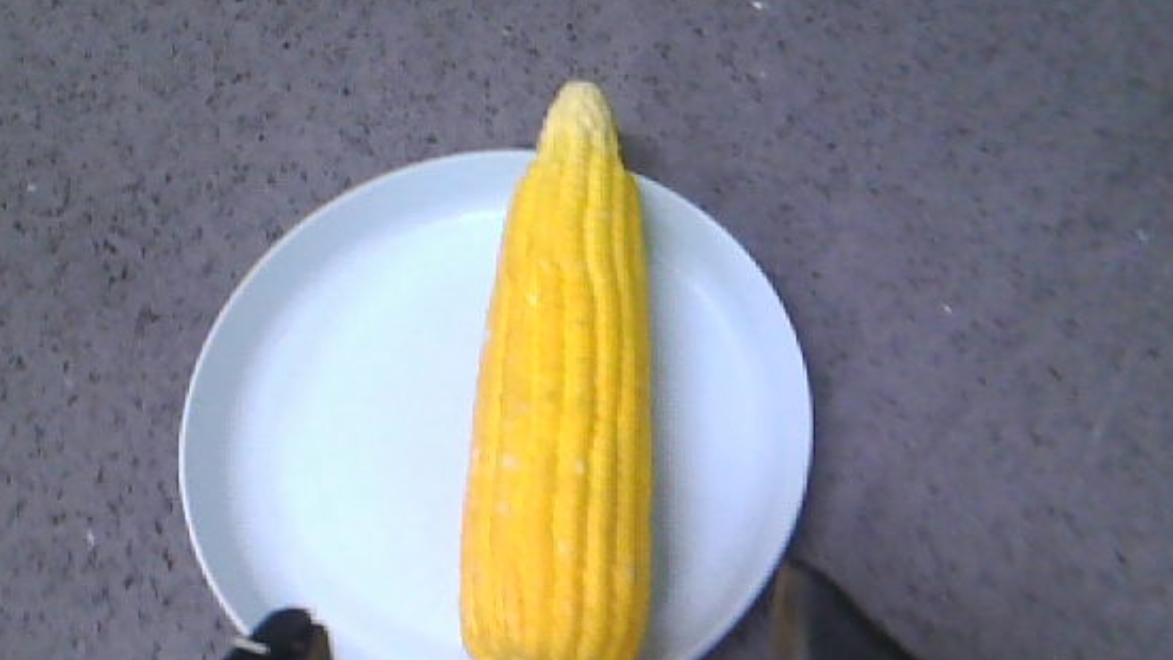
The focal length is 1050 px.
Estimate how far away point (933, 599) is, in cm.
29.6
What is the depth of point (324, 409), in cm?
33.1
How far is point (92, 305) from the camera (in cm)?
35.6
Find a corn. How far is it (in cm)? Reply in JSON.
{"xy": [558, 480], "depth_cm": 27.0}
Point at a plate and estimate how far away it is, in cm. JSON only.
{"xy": [326, 409], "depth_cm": 33.1}
